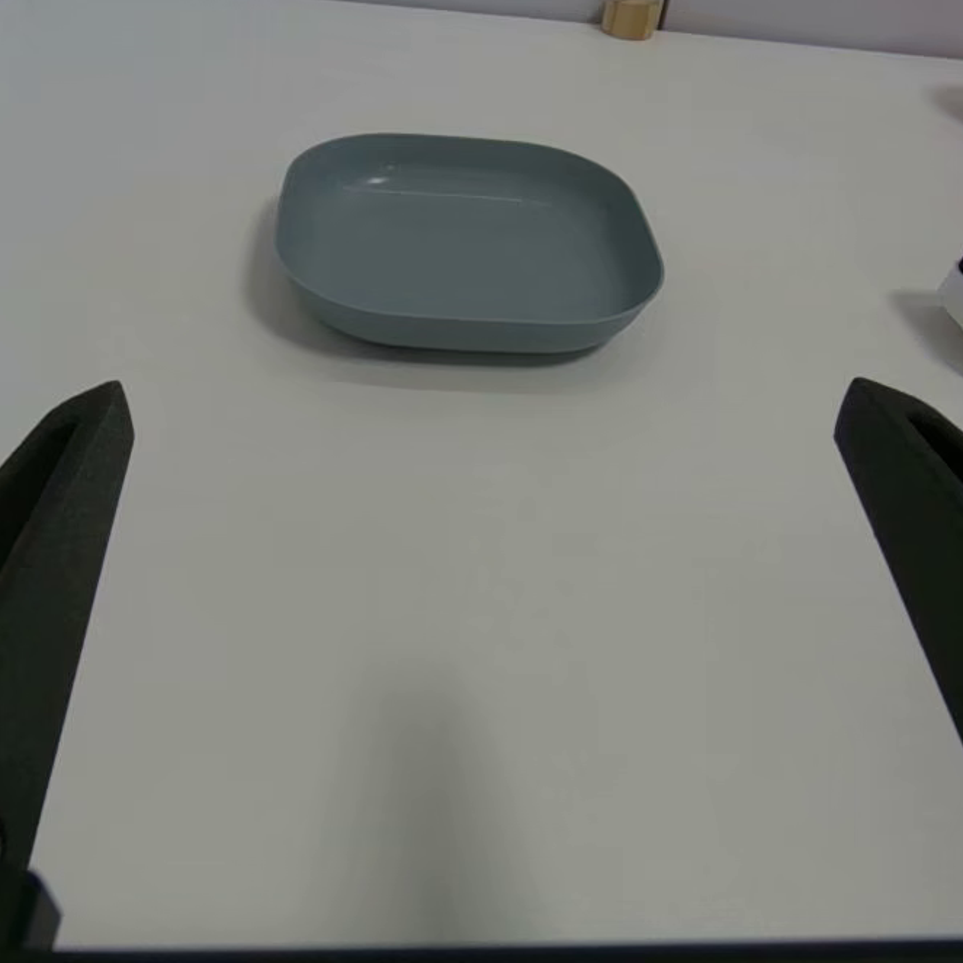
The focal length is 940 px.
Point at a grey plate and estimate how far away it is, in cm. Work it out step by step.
Position in the image: (461, 241)
Endpoints: (276, 231), (658, 257)
Size in pixels = √((658 - 276)² + (257 - 231)²) = 383 px
Actual size ≈ 14.1 cm
Distance from the camera = focal length × actual size / size in pixels = 940 × 14.1 / 383 = 34.6 cm
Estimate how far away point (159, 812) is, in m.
0.19
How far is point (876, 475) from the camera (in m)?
0.11
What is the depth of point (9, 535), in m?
0.10
